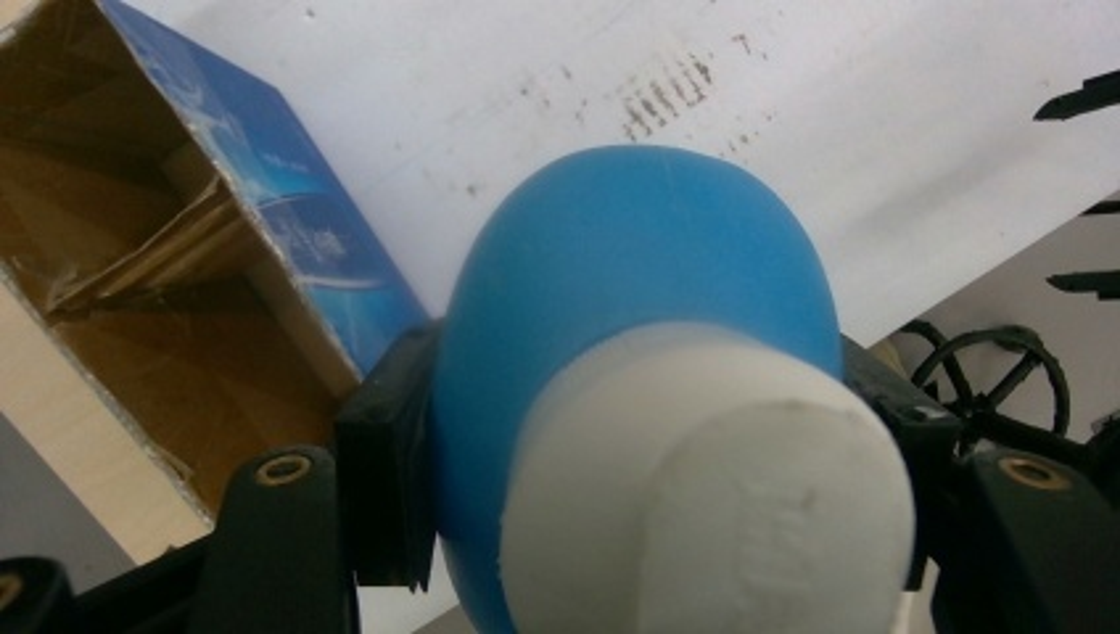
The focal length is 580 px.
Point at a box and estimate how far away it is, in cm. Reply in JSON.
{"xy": [199, 270], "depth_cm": 32.0}
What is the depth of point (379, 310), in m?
0.317
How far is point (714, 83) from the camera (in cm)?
39.9
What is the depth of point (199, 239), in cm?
27.6
